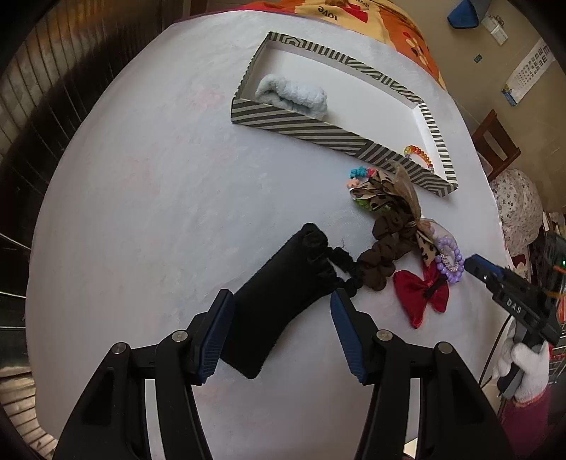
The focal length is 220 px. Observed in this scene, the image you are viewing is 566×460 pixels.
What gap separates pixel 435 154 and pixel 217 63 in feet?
1.268

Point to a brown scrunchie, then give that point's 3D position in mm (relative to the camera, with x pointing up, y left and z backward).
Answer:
(382, 262), at (-22, -88, -178)

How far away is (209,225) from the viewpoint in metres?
0.170

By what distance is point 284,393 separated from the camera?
0.145m

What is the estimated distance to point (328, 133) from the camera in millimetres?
206

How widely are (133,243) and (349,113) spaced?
12.08 inches

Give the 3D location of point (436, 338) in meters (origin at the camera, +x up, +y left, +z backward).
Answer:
(-0.126, -0.192, -0.200)

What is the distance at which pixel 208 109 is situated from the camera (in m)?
0.205

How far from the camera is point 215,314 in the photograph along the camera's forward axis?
3.64 inches

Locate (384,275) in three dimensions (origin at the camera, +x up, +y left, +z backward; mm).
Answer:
(-35, -93, -181)

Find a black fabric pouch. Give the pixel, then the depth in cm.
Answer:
(283, 297), 13.8 cm

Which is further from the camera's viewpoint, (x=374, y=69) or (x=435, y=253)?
(x=374, y=69)

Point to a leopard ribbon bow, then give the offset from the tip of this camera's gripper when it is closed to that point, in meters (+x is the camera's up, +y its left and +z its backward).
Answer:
[385,191], offset (0.073, -0.086, -0.034)

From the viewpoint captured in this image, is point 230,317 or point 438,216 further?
point 438,216

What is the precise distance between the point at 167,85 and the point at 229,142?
141mm

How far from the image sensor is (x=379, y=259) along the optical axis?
17.4 centimetres

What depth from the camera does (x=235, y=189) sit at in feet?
0.609

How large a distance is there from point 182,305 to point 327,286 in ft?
0.357

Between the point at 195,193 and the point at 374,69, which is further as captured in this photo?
the point at 374,69

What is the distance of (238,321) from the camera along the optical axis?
126 mm
